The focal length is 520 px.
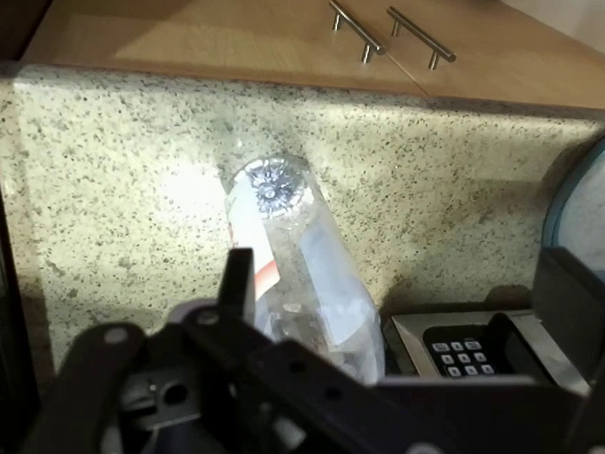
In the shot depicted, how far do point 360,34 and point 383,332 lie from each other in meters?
0.36

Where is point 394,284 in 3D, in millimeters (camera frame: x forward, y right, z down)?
(560, 99, 62)

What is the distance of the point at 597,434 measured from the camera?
74 mm

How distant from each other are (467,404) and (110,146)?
358 mm

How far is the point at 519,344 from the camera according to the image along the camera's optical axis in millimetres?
518

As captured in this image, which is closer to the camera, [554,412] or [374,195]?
[554,412]

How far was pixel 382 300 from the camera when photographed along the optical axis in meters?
0.57

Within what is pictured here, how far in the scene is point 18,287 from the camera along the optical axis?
445 mm

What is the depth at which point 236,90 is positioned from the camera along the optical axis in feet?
1.30

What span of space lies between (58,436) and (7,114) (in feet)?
1.12

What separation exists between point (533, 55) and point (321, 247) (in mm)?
643

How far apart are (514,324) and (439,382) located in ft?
1.56

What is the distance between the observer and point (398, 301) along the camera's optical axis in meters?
0.58

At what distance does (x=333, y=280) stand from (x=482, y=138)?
0.25 metres

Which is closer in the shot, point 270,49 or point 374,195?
point 374,195

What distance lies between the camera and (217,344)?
10.6 cm

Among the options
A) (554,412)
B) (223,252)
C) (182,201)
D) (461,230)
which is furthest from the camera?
(461,230)

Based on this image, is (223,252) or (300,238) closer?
(300,238)

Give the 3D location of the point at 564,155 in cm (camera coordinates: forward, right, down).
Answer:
(52.0, 26.3, -7.2)

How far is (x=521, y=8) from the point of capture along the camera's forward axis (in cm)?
112.5

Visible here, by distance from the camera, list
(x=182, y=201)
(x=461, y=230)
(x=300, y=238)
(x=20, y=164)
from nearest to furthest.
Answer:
(x=300, y=238) < (x=20, y=164) < (x=182, y=201) < (x=461, y=230)

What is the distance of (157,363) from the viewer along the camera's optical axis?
0.11 m

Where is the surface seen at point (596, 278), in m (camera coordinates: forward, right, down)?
(0.136, 0.077, 0.013)
